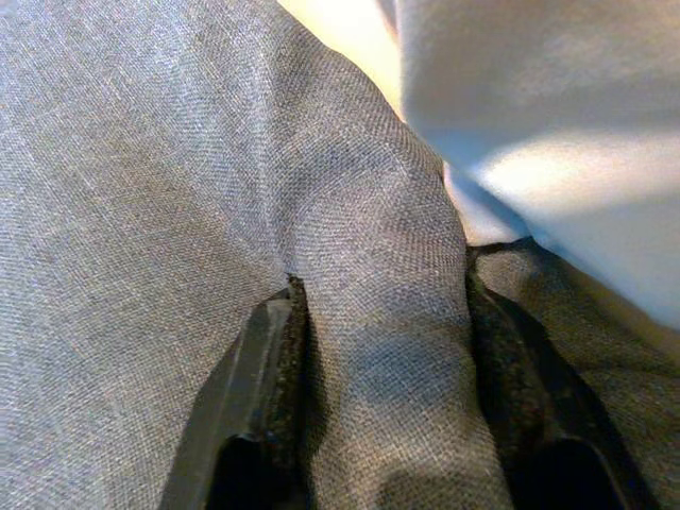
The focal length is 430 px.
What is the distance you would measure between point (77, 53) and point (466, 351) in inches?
5.14

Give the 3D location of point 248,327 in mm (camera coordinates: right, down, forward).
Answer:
(-17, 15, 83)

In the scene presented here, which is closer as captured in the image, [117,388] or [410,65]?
[410,65]

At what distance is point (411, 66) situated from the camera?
2.54 inches

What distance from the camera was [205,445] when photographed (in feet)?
0.21

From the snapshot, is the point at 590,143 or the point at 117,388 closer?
the point at 590,143

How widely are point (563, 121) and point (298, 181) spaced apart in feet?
0.19

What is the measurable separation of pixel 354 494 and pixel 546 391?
0.114 ft

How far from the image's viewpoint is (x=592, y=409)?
0.214ft

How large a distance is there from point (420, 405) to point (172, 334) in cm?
5.5

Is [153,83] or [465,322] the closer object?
[465,322]

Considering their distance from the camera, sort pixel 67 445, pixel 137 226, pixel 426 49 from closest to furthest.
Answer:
pixel 426 49 → pixel 67 445 → pixel 137 226

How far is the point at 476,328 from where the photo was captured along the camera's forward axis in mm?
84

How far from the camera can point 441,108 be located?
68 mm

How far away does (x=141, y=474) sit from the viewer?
0.08 m

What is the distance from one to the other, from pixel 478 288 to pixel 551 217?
2.2 cm

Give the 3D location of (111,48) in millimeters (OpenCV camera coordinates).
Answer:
(-64, -57, 122)

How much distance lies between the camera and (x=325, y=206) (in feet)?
0.32

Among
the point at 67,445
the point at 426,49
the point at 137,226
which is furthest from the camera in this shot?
the point at 137,226

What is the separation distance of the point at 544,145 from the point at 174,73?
0.10 meters

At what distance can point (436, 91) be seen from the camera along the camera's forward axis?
0.216ft

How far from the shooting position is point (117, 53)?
0.397ft

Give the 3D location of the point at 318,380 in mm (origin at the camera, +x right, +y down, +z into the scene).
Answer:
(-3, 25, 83)
